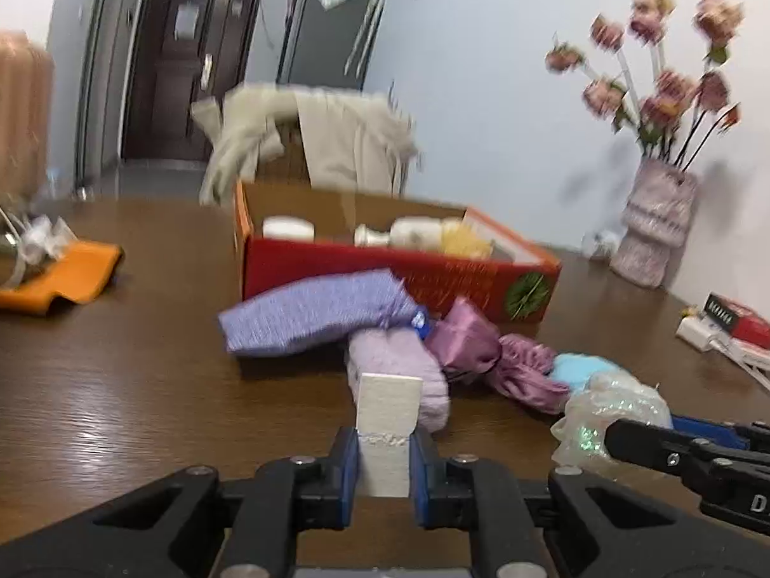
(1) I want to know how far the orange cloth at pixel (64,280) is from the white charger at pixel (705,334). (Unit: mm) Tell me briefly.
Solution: Close to 772 millimetres.
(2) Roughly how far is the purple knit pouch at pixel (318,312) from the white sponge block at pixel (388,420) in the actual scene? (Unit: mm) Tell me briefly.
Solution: The distance is about 193 millimetres.
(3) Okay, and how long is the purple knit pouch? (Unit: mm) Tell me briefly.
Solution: I'd say 140 millimetres.
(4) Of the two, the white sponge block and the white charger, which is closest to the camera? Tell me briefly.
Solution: The white sponge block is closer.
